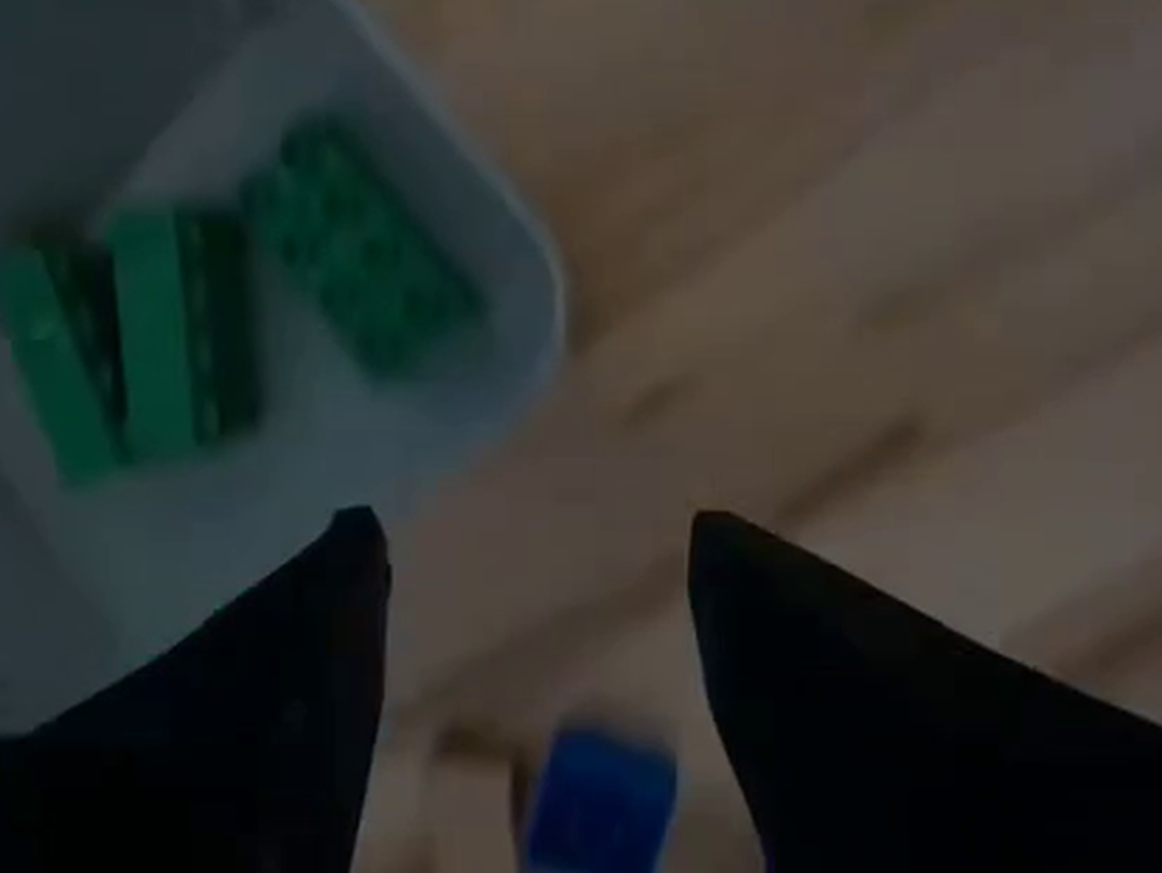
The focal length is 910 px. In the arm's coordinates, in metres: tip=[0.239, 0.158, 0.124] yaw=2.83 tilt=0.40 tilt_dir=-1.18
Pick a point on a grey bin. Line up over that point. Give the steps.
Grey bin: at (144, 35)
Going straight down, the gripper lands at: (641, 457)
Gap right in the picture ≈ -0.116 m
Gap up in the picture ≈ 0.106 m
Picture right, in the arm's axes = (cos(yaw), sin(yaw)) = (cos(2.83), sin(2.83)) = (-0.952, 0.307)
Picture up, in the arm's axes = (-sin(yaw), cos(yaw)) = (-0.307, -0.952)
Move = gap right × picture right + gap up × picture up = -0.116 × (-0.952, 0.307) + 0.106 × (-0.307, -0.952) = (0.078, -0.137) m
Goal = tip + move = (0.239, 0.158) + (0.078, -0.137) = (0.317, 0.021) m
Distance to move = √(0.078² + (-0.137)²) = 0.158 m
Lined up before the move (within 0.02 m)? 0.158 ≥ 0.02, so no
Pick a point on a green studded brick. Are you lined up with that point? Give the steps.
Green studded brick: at (46, 282)
Going straight down, the gripper lands at: (641, 457)
Gap right in the picture ≈ -0.149 m
Gap up in the picture ≈ 0.046 m
Picture right, in the arm's axes = (cos(yaw), sin(yaw)) = (cos(2.83), sin(2.83)) = (-0.952, 0.307)
Picture up, in the arm's axes = (-sin(yaw), cos(yaw)) = (-0.307, -0.952)
Move = gap right × picture right + gap up × picture up = -0.149 × (-0.952, 0.307) + 0.046 × (-0.307, -0.952) = (0.128, -0.090) m
Goal = tip + move = (0.239, 0.158) + (0.128, -0.090) = (0.367, 0.068) m
Distance to move = √(0.128² + (-0.090)²) = 0.156 m
Lined up (within 0.02 m)? 0.156 ≥ 0.02, so no
